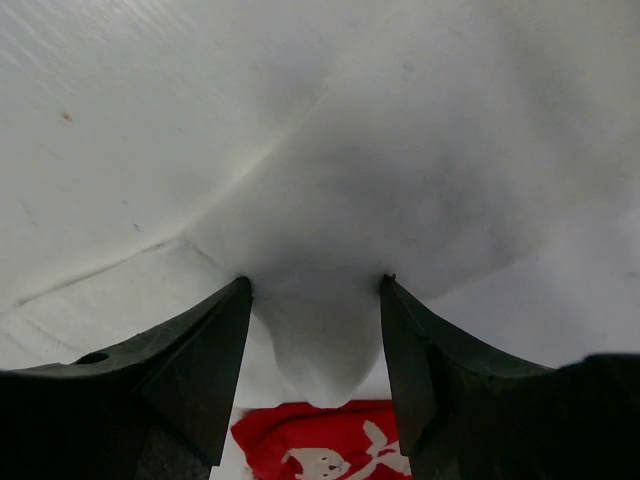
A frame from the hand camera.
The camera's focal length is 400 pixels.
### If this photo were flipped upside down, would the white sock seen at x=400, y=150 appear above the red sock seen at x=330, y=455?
no

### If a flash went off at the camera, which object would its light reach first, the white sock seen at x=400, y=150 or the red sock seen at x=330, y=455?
the white sock

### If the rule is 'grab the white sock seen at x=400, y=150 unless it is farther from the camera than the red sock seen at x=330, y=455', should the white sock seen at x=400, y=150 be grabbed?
yes

